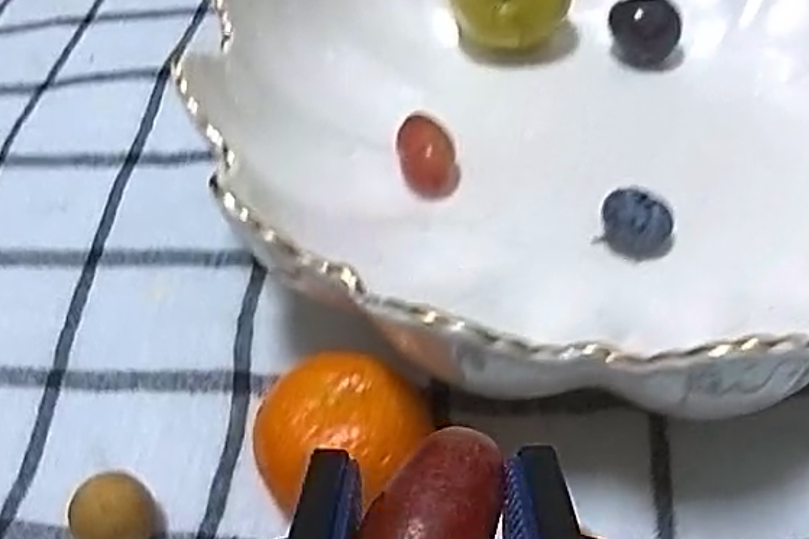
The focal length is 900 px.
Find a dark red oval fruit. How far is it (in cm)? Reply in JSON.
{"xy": [430, 525], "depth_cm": 11.0}
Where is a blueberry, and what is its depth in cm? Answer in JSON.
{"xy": [637, 219], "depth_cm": 25.9}
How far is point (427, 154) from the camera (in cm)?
28.9
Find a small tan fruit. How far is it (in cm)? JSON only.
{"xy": [116, 513], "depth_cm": 20.8}
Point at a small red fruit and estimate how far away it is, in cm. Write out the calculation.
Location: (426, 152)
Endpoints: (418, 113), (435, 199)
Size in pixels = √((435 - 418)² + (199 - 113)²) = 88 px
Real size ≈ 2.9 cm
Distance from the camera = focal length · real size / size in pixels = 900 · 2.9 / 88 = 29.7 cm
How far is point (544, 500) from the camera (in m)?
0.104
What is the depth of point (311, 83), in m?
0.312
